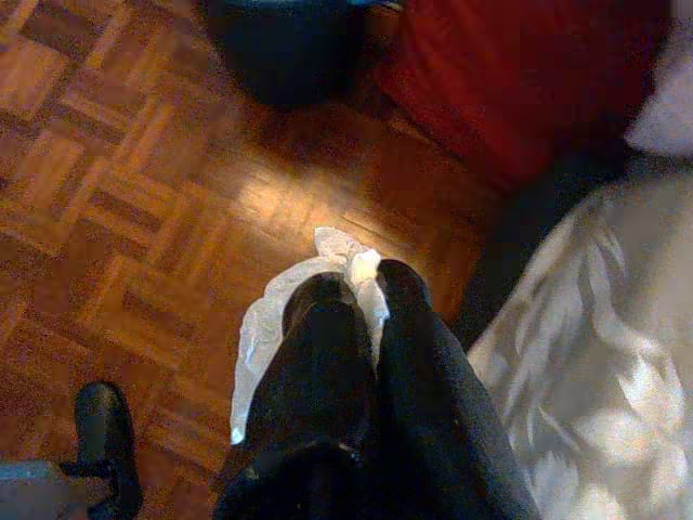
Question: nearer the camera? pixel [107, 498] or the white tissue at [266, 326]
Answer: The white tissue at [266, 326]

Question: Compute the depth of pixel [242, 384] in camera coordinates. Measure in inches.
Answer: ~3.9 in

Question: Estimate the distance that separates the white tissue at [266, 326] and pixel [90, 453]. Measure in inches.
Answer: ~26.4 in

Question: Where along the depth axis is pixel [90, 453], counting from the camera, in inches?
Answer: ~24.3 in

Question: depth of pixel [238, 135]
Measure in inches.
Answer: ~28.3 in

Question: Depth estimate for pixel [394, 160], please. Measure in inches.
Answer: ~28.5 in

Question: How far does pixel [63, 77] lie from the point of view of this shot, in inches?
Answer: ~28.7 in

